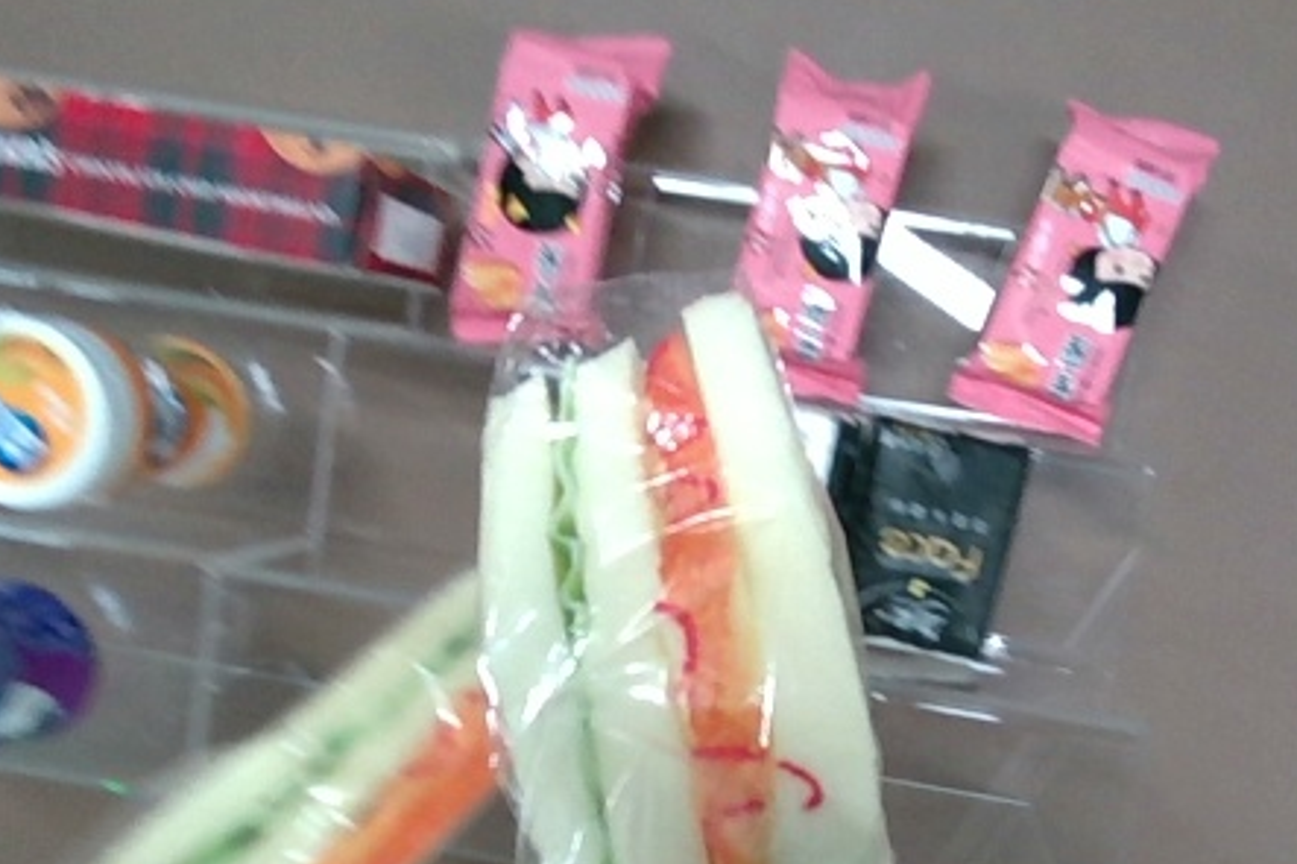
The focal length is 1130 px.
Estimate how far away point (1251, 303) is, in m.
0.47
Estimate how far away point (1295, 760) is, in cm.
48.3
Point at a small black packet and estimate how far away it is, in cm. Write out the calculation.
Location: (929, 502)
Endpoints: (895, 640), (936, 433)
Size in pixels = √((936 − 895)² + (640 − 433)²) = 211 px
Physical size ≈ 6.7 cm
Distance from the camera = focal length × physical size ÷ size in pixels = 1130 × 6.7 ÷ 211 = 35.9 cm
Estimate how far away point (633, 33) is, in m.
0.47
